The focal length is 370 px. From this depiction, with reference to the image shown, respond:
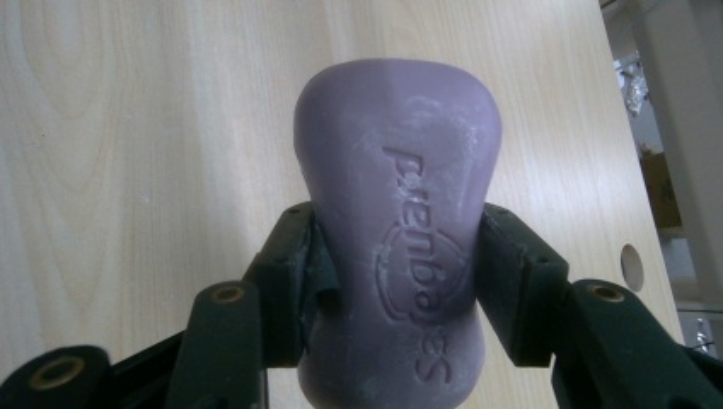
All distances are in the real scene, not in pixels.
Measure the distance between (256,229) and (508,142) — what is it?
22.1 centimetres

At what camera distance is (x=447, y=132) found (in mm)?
69

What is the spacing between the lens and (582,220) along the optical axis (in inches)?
13.69

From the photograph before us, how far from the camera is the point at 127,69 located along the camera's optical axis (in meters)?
0.162

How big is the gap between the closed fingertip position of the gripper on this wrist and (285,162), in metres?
0.101

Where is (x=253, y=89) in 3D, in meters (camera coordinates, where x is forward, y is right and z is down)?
(0.192, -0.056, -0.060)

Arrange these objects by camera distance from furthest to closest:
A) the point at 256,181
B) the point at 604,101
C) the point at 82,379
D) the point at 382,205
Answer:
the point at 604,101 > the point at 256,181 > the point at 382,205 > the point at 82,379

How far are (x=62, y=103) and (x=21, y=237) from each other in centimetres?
5.5

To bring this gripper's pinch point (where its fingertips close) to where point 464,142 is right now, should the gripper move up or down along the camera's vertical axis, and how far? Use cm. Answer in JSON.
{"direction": "up", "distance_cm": 1.8}

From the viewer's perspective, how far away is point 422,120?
0.222ft

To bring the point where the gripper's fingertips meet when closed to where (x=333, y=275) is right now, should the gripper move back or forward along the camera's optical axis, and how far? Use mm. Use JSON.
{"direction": "back", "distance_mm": 37}

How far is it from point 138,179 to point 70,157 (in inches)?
0.98

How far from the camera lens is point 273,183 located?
190mm

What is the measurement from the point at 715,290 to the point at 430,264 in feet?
3.592

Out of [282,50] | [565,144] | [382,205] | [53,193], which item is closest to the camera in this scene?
[382,205]

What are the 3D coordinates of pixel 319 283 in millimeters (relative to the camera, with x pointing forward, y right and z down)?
(75, -8, 16)

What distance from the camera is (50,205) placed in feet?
0.463

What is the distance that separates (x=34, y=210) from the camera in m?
0.138

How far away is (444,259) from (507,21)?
0.335 m

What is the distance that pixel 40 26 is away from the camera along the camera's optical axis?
0.148 metres

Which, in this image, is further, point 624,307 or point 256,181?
point 256,181

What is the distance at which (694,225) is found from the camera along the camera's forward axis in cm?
83.1

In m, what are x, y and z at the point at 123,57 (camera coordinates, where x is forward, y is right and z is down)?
(0.162, -0.105, -0.065)

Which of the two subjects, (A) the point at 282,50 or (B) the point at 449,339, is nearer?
(B) the point at 449,339

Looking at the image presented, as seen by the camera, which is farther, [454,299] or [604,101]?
[604,101]

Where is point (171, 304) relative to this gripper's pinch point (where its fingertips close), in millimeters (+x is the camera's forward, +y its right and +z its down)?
(45, -90, 36)
